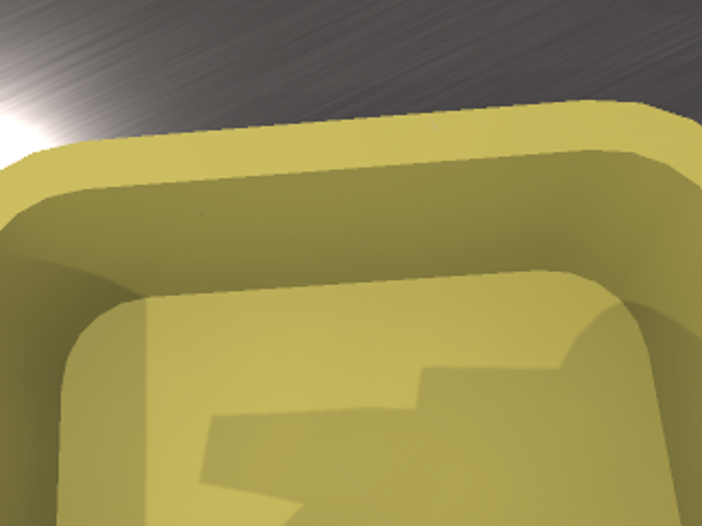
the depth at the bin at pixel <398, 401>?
About 190 millimeters.

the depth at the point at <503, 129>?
About 153 millimeters.

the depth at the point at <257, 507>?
About 184 millimeters.

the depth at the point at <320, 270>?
About 190 millimeters.

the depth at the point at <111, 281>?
About 186 millimeters.

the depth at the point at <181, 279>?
About 189 millimeters.

